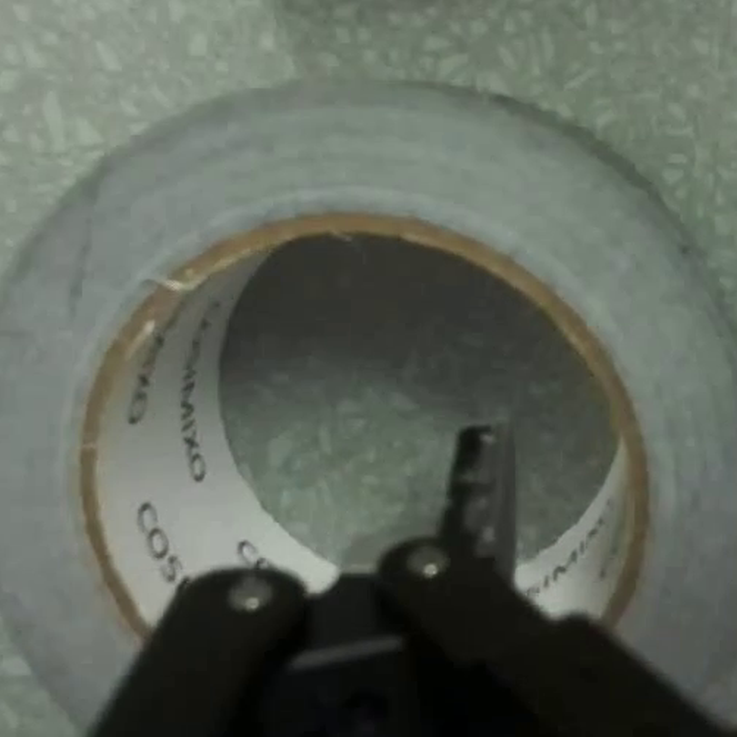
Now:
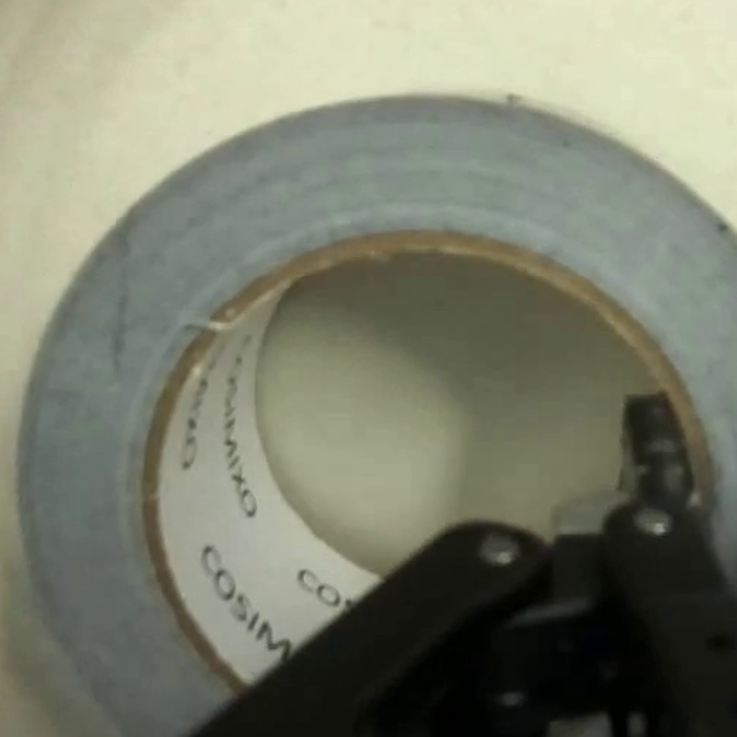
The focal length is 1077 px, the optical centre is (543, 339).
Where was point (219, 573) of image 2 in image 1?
moved
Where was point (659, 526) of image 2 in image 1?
on the gripper
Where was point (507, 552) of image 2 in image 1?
on the gripper
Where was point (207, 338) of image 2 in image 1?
moved
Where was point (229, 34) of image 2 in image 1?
out of view
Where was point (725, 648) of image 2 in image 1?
on the gripper
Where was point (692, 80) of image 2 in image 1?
out of view
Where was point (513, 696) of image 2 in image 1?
on the gripper
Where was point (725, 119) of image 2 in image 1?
out of view
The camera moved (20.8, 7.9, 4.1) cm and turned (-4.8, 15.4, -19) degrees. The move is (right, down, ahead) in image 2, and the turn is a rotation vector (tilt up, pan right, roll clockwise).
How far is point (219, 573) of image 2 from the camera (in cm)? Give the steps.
In image 1: it moved, so can't triangulate
Estimated depth ≈ 17.0 cm
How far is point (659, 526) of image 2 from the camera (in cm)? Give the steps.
In image 1: it moves with the camera, so can't triangulate
Estimated depth ≈ 12.6 cm
